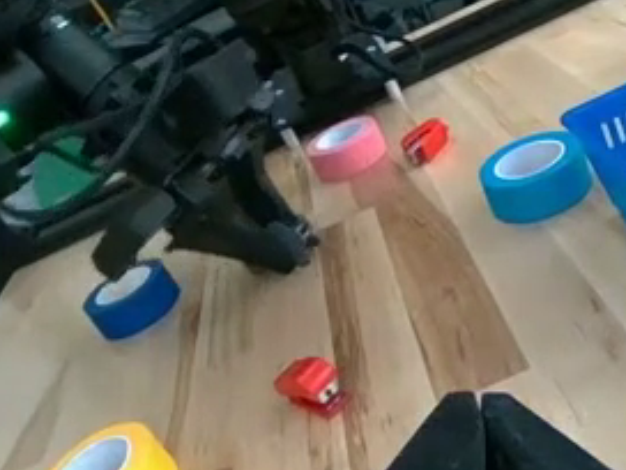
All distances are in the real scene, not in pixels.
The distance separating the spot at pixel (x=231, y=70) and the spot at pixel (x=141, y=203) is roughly 9.3 centimeters.
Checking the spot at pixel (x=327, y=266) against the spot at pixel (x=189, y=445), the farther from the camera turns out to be the spot at pixel (x=327, y=266).
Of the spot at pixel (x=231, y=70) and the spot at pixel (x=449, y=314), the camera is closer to the spot at pixel (x=449, y=314).
